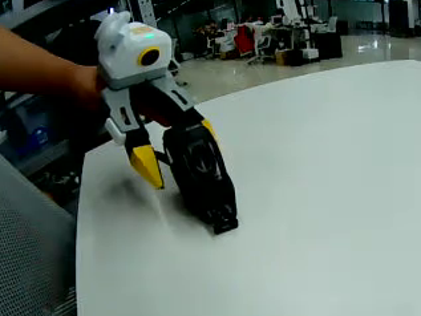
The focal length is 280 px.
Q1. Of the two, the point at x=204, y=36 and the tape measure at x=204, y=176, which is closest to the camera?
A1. the tape measure at x=204, y=176

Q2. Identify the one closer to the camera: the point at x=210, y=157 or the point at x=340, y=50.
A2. the point at x=210, y=157

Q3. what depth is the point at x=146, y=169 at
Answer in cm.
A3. 29.4 centimeters

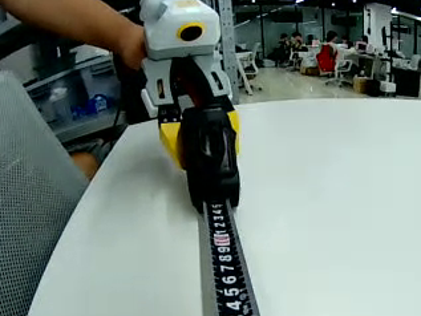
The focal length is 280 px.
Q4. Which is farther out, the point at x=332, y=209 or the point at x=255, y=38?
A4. the point at x=255, y=38

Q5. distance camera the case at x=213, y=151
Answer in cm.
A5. 23.5 centimeters

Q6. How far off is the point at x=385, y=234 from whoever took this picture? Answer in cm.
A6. 18.8 centimeters

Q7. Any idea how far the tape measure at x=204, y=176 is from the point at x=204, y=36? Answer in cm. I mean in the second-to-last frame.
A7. 650.9 centimeters

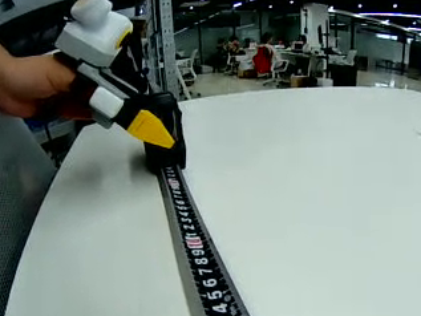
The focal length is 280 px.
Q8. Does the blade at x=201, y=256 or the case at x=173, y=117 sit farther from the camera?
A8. the case

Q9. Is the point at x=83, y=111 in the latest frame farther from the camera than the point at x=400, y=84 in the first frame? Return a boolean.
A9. false

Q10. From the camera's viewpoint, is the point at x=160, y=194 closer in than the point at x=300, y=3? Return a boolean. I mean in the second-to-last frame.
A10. true

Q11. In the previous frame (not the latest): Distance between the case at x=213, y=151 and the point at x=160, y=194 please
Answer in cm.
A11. 9.7 centimeters

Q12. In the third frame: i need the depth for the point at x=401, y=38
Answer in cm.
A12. 512.3 centimeters

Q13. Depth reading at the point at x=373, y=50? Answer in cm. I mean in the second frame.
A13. 422.1 centimeters

